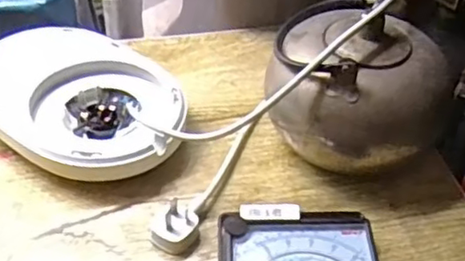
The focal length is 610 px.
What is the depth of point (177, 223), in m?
0.475
